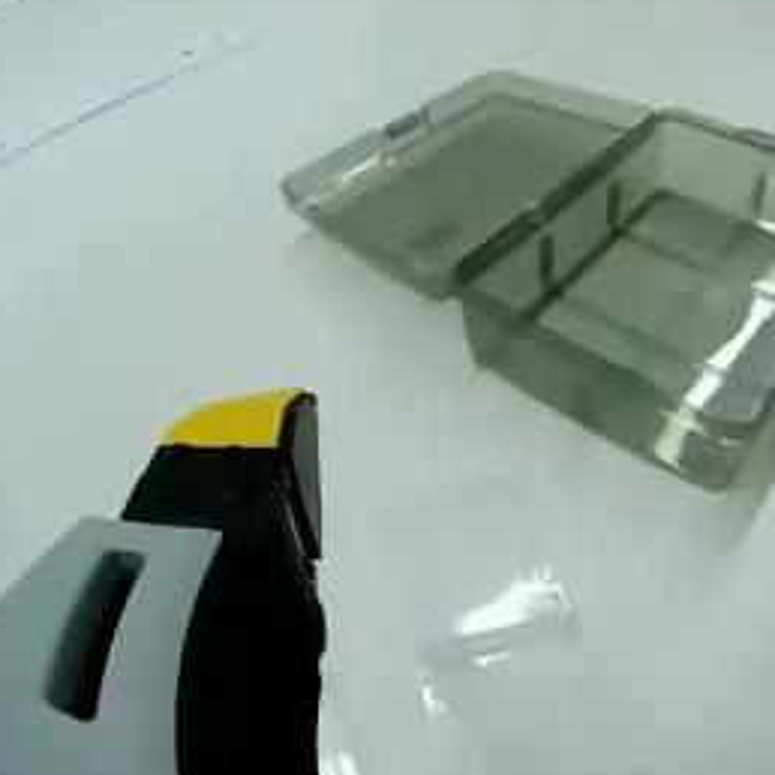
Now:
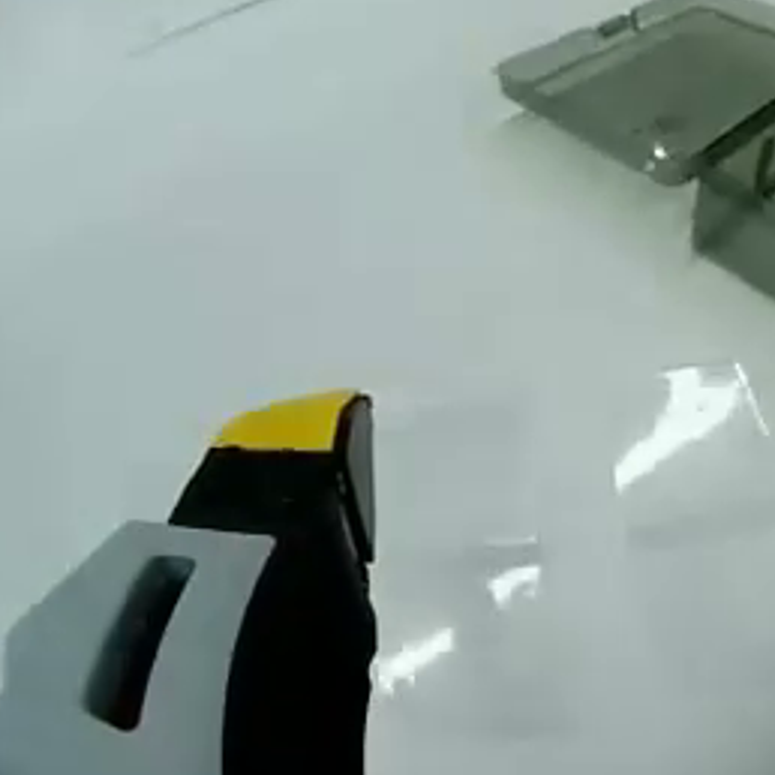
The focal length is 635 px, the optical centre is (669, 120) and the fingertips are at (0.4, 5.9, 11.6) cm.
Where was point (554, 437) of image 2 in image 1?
[340, 562]
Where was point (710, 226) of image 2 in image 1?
[489, 338]
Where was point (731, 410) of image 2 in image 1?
[513, 532]
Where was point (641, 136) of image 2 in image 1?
[413, 250]
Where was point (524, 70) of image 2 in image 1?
[309, 183]
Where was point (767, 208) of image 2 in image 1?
[550, 312]
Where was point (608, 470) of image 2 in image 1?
[392, 594]
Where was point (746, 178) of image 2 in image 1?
[516, 287]
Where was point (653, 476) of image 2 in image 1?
[438, 599]
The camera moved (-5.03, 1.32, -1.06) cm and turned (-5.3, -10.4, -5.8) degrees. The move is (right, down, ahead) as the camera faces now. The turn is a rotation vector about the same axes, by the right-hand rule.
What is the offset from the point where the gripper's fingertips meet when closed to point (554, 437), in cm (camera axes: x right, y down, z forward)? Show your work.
Match in image 1: (340, 562)
Lens distortion: too large to triangulate
Depth by eye ≈ 18.2 cm
Right of the camera ≈ -3.7 cm
Down from the camera ≈ 10.1 cm
Offset = (right, down, depth) - fingertips = (-3.7, 10.1, 18.2) - (0.4, 5.9, 11.6) = (-4.1, 4.2, 6.6) cm
Between the fingers? no
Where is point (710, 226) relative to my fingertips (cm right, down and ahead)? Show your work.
Match in image 1: (489, 338)
Lens distortion: too large to triangulate
Depth by eye ≈ 24.1 cm
Right of the camera = (x - centre x) * depth / focal length = (710 - 669) * 24.1 / 635 = 1.6 cm
Down from the camera = (y - centre y) * depth / focal length = (226 - 120) * 24.1 / 635 = 4.0 cm
Offset = (right, down, depth) - fingertips = (1.6, 4.0, 24.1) - (0.4, 5.9, 11.6) = (1.2, -1.9, 12.5) cm
Between the fingers? no
